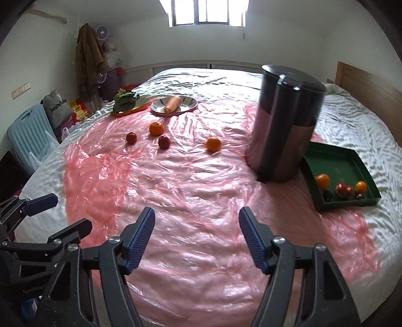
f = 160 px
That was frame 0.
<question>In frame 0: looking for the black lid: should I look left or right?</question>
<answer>right</answer>
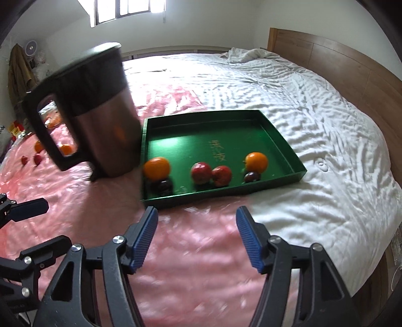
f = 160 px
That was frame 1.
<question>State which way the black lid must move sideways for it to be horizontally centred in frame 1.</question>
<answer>right</answer>
